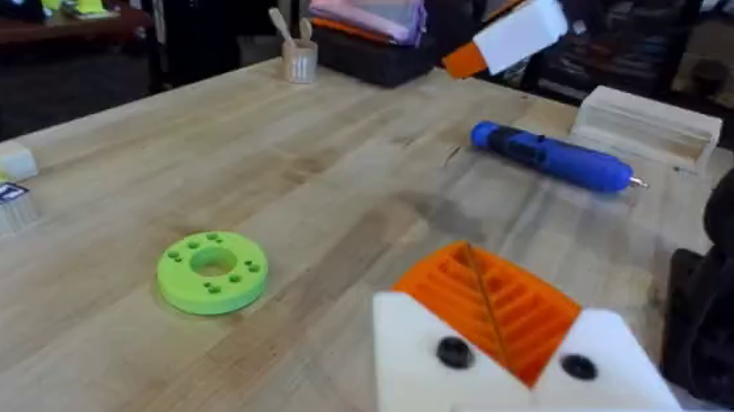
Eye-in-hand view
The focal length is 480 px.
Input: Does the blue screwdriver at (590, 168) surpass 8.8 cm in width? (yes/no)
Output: no
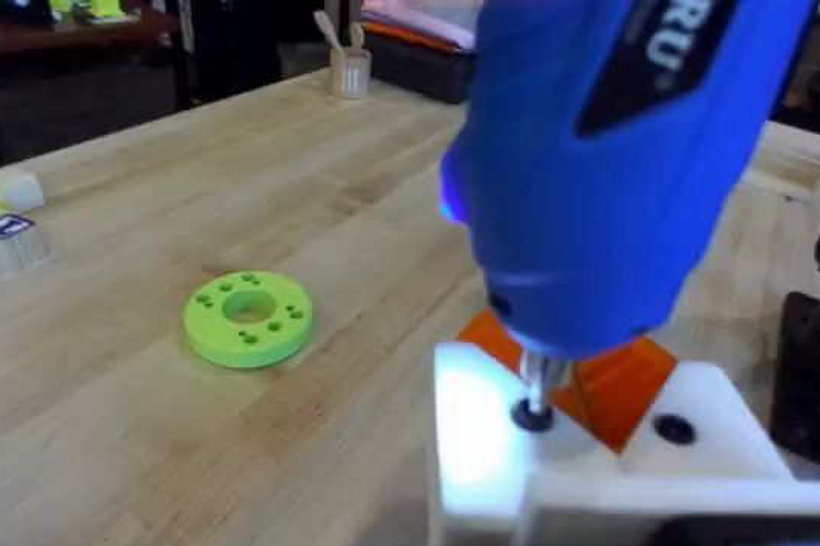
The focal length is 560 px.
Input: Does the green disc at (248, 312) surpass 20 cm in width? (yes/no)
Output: no
